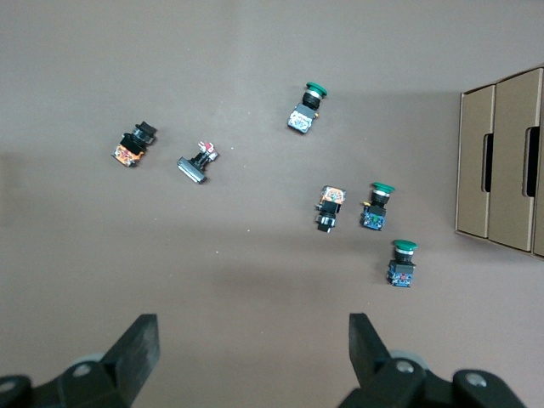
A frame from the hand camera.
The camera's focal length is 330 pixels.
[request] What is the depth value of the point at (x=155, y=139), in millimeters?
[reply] 558 millimeters
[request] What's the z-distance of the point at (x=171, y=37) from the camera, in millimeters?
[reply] 541 millimeters
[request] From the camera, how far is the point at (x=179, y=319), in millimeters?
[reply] 594 millimeters
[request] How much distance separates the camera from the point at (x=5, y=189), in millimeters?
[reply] 558 millimeters
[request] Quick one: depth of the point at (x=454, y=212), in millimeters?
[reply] 589 millimeters
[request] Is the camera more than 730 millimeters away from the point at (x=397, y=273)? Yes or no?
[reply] no
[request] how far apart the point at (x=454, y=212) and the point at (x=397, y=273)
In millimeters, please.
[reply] 154 millimeters
